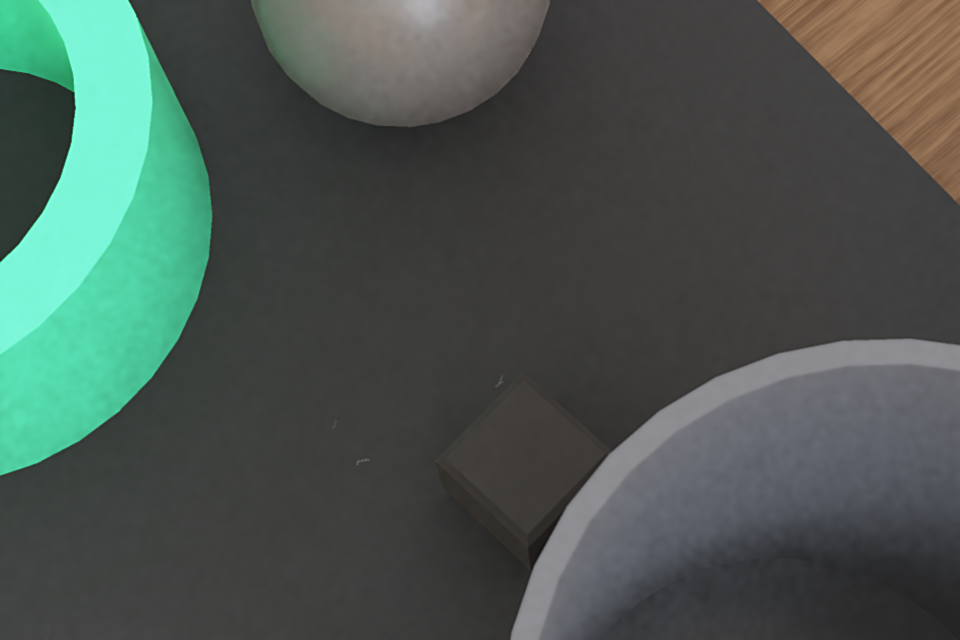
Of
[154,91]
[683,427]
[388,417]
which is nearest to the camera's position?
[683,427]

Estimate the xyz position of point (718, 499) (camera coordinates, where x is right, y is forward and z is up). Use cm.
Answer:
(3.4, 23.0, -2.6)

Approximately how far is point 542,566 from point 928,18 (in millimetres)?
194

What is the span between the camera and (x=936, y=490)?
0.731 ft

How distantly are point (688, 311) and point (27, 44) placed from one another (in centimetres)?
14.0

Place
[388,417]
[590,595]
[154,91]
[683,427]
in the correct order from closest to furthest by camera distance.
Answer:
1. [683,427]
2. [590,595]
3. [154,91]
4. [388,417]

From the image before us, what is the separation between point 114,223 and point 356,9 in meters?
0.055

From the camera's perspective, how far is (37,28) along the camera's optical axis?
0.992ft

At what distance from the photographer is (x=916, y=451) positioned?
0.211 meters

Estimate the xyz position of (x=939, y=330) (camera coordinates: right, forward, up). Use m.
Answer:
(0.086, 0.300, -0.002)

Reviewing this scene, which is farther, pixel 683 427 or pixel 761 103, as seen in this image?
pixel 761 103

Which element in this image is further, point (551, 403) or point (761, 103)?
point (761, 103)

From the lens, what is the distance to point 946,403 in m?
0.191

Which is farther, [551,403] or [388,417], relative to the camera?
[388,417]

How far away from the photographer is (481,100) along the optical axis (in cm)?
29.8

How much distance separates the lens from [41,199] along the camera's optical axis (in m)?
0.319

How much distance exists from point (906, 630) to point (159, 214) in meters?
0.149

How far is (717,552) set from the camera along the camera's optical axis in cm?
27.1

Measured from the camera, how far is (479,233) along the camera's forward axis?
12.26 inches

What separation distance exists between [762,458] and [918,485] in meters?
0.026

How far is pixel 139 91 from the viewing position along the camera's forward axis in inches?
10.70

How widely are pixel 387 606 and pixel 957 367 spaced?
0.137 meters

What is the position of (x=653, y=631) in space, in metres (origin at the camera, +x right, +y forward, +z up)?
(0.030, 0.279, -0.055)
